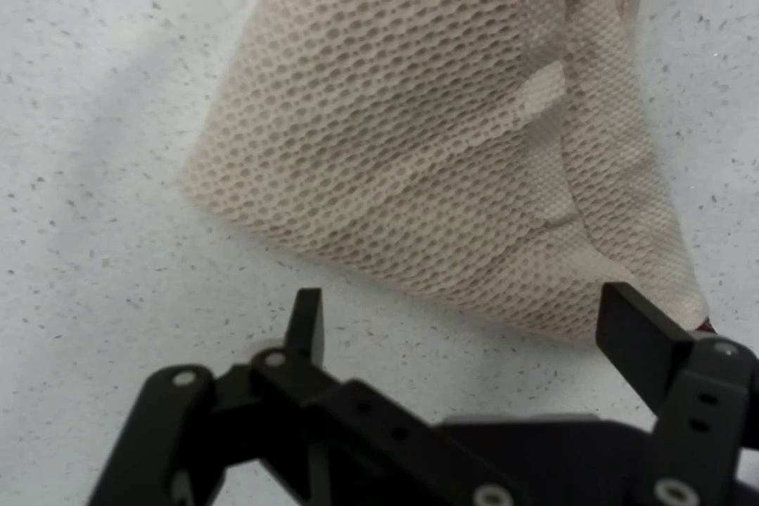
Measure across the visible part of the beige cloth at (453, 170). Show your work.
Physical size ≈ 19.5 cm
Opposite edges: (185, 170), (653, 170)
Size in pixels = 653 - 185 = 468 px
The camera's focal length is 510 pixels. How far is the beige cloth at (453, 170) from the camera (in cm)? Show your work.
Depth = focal length * physical size / size in pixels = 510 * 19.5 / 468 = 21.2 cm
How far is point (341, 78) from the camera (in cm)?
17.5
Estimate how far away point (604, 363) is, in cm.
27.4
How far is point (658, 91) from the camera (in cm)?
21.3
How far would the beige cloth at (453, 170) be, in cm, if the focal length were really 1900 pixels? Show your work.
Depth = focal length * physical size / size in pixels = 1900 * 19.5 / 468 = 79.2 cm
